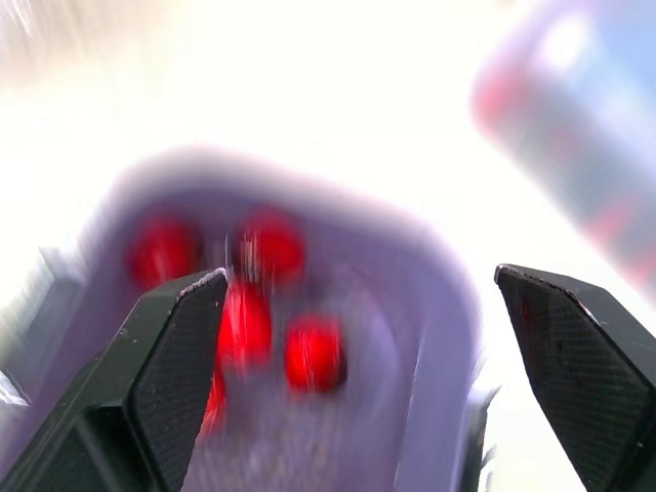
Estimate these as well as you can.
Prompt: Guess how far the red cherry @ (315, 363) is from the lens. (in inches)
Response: 6.9

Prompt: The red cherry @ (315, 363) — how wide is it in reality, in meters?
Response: 0.026

